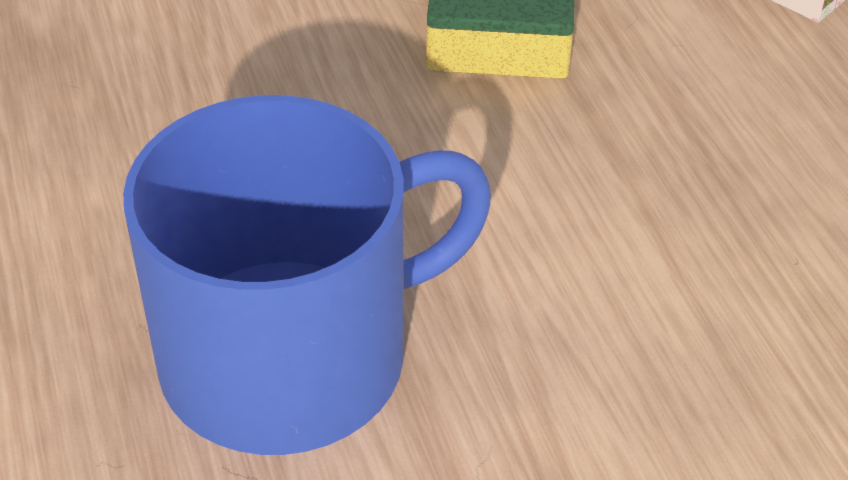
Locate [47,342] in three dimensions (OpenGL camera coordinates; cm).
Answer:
(-13.3, -3.6, -49.4)

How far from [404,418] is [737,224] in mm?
158

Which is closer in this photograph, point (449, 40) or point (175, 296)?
point (175, 296)

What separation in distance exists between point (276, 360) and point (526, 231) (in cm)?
14.3

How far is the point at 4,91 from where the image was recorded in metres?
0.587

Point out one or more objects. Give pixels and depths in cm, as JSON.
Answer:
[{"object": "mug", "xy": [275, 224], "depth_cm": 50.1}]

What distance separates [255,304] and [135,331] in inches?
4.18

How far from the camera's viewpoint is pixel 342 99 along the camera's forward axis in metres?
0.586

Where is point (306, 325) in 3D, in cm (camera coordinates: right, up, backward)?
(-3.5, -2.6, -41.8)

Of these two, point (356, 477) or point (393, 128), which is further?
point (393, 128)

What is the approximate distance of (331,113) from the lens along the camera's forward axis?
457 millimetres

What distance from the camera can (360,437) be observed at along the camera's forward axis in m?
0.467

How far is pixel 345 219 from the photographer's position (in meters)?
0.490

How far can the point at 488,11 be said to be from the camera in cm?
58.0

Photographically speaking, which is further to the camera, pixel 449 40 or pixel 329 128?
pixel 449 40

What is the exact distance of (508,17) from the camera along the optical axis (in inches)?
22.74

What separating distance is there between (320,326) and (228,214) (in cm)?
8.8

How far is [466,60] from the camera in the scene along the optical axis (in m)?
0.591
